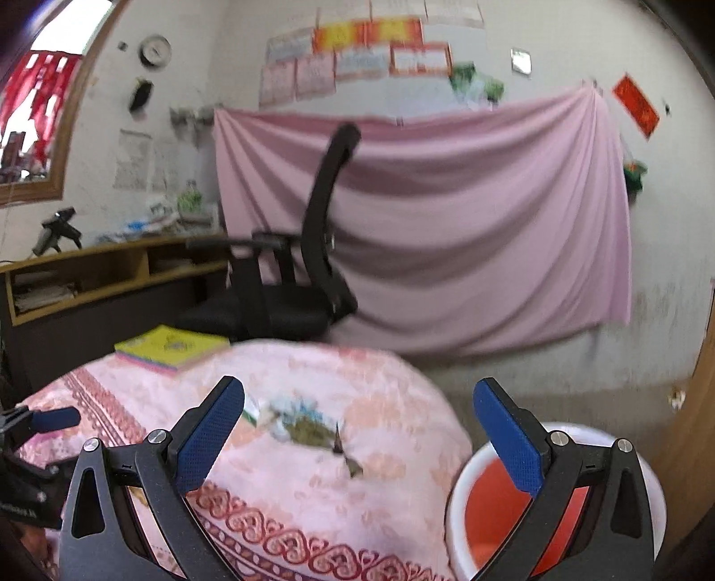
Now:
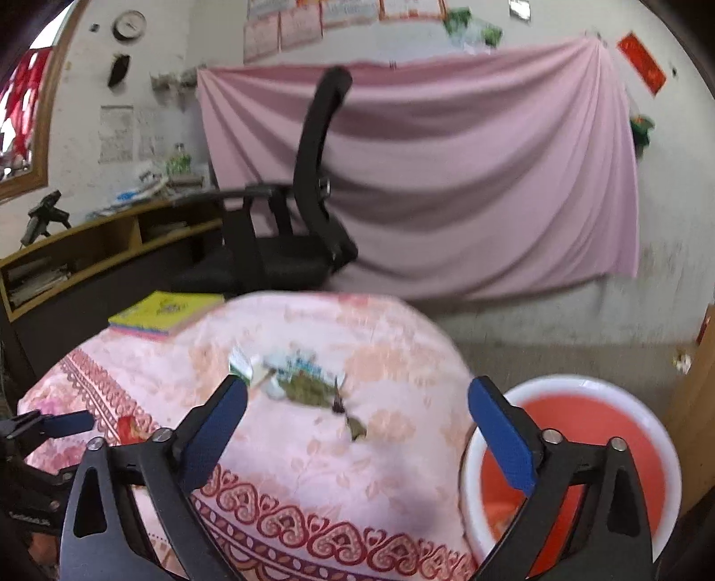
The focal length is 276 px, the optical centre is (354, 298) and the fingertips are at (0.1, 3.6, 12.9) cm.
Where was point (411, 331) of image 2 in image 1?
[405, 384]
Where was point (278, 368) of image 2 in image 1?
[283, 412]
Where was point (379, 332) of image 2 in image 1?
[376, 385]
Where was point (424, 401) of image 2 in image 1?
[415, 447]
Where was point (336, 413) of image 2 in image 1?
[336, 454]
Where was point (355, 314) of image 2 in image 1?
[354, 367]
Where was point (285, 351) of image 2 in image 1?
[290, 398]
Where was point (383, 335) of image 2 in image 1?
[379, 388]
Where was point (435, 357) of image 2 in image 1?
[427, 408]
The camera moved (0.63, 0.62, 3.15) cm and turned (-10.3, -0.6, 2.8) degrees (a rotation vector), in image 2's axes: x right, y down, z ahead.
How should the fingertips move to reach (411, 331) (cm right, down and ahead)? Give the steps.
Same point in image 1: (405, 384)
Lens distortion: small
With the camera's turn undone = (405, 384) rotated by (10.3, 0.6, -2.8) degrees = (409, 330)
Shift in x = 409 - 411 = -2 px, too small to triangulate
Depth by eye: about 30.9 cm
Right of the camera: about 6.5 cm
Down from the camera: about 3.8 cm
From the fingertips = (right, down, depth) - fingertips = (6.5, 3.8, 30.9) - (0.1, 3.6, 12.9) = (6.4, 0.2, 18.0) cm
Would closing now pinch that exact spot? no
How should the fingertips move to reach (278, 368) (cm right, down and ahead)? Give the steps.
Same point in image 1: (283, 412)
Lens distortion: too large to triangulate
Depth by eye: about 25.2 cm
Right of the camera: about -7.4 cm
Down from the camera: about 6.7 cm
From the fingertips = (right, down, depth) - fingertips = (-7.4, 6.7, 25.2) - (0.1, 3.6, 12.9) = (-7.5, 3.1, 12.3) cm
Would closing now pinch that exact spot? no
